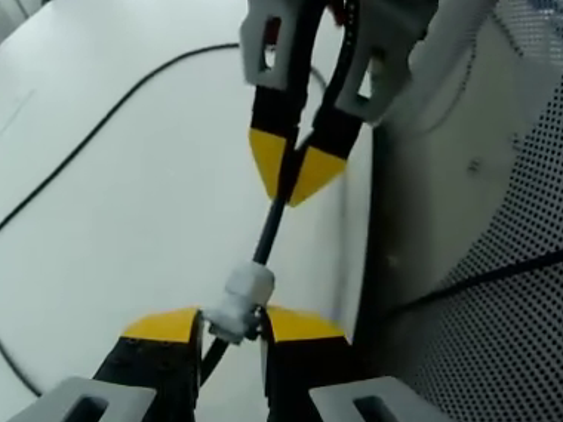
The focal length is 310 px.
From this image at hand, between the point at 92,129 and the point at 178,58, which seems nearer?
the point at 92,129

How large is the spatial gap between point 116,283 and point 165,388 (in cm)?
20.0

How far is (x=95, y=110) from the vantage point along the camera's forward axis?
0.349 metres

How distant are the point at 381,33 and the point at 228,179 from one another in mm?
194

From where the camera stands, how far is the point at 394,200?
0.257 metres

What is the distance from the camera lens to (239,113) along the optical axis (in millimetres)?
314

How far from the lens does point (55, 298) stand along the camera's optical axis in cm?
22.4

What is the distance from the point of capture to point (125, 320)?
21.6cm

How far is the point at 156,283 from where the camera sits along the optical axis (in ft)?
0.757

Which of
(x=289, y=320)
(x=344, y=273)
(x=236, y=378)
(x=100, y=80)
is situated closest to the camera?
(x=289, y=320)

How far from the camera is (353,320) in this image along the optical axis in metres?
0.206

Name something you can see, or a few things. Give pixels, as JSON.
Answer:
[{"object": "thin black cable", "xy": [273, 227]}, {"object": "white cable gland", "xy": [240, 296]}]

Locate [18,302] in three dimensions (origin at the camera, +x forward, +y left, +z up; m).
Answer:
(0.221, 0.253, -0.105)

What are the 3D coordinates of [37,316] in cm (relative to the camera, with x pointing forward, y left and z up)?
(21.5, 21.8, -10.9)

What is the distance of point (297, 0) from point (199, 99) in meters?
0.247

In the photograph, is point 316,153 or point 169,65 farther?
point 169,65

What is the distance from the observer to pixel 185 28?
430 millimetres

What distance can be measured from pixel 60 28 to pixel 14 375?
0.822 metres
